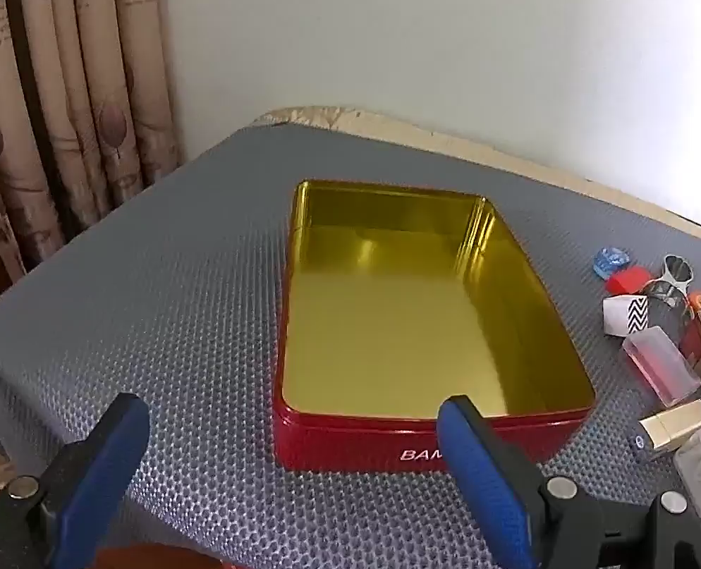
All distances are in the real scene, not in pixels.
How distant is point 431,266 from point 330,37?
44.3 cm

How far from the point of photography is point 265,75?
66.6 cm

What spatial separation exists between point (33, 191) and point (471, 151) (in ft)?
2.21

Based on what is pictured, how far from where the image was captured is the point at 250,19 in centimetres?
60.6

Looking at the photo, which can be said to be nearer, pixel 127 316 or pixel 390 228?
pixel 127 316

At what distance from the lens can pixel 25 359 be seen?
243 millimetres

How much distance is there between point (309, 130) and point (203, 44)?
29.5 centimetres

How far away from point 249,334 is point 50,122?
0.55 meters

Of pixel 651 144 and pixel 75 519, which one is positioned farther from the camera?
pixel 651 144

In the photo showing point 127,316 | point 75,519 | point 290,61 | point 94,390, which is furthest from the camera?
point 290,61

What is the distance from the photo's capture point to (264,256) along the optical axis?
1.171 feet

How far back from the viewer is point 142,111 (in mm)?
688

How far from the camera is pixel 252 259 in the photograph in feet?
1.16

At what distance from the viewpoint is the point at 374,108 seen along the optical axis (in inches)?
25.42

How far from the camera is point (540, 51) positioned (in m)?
0.50

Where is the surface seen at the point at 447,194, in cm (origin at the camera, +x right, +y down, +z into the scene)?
(8.8, -8.0, 37.4)

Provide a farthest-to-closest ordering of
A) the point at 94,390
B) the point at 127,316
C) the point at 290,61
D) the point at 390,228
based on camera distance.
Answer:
1. the point at 290,61
2. the point at 390,228
3. the point at 127,316
4. the point at 94,390

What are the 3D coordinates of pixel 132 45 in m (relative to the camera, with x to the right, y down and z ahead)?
(-0.373, -0.429, 0.608)

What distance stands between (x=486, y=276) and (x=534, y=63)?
377 millimetres

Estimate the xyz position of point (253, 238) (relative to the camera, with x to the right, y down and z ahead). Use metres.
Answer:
(-0.086, -0.041, 0.377)

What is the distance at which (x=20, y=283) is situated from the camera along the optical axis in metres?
0.30

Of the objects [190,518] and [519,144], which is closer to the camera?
[190,518]

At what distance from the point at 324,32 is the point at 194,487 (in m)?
0.64
